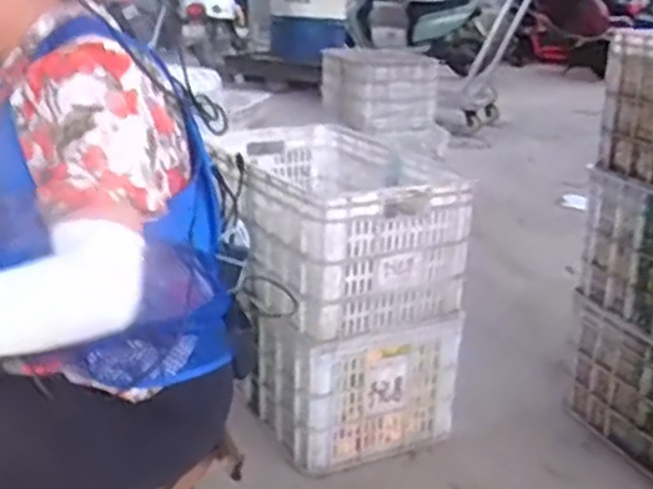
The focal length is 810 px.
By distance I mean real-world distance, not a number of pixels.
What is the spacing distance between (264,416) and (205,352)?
675mm

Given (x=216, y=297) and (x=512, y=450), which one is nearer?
(x=216, y=297)

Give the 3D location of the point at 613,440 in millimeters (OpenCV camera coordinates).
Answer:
(600, 411, 1671)

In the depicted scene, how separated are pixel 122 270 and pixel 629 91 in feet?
3.856

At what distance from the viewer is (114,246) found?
87.5 centimetres

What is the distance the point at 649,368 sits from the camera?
152.1 cm

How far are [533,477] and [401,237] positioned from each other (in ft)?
1.736

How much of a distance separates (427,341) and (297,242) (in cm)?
32.5

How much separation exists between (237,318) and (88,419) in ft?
0.974

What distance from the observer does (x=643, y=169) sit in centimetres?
156.7

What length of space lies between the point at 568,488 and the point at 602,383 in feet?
0.772

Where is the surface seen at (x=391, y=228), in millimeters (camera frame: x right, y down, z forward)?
(117, -28, 1460)

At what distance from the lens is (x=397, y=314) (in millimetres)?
1497

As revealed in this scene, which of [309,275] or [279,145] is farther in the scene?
[279,145]

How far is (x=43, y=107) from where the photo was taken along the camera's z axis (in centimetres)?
92.3

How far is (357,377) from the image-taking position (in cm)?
153.6

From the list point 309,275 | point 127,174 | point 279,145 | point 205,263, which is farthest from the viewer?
point 279,145

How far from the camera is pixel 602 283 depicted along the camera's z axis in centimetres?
163.5

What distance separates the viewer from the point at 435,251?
1.494 m

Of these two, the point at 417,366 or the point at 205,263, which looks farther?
the point at 417,366

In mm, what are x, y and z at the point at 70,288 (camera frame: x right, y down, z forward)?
(-265, 46, 859)

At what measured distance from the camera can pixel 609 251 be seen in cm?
160.8

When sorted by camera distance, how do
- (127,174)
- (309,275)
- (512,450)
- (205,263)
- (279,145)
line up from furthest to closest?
(279,145)
(512,450)
(309,275)
(205,263)
(127,174)
